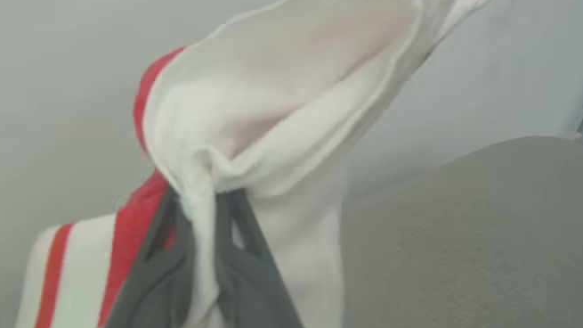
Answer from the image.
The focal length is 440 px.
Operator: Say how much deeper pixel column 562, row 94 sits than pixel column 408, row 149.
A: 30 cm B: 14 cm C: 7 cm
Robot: B
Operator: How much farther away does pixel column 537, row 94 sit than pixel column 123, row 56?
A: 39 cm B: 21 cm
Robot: A
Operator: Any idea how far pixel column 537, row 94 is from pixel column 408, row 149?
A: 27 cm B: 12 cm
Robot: A
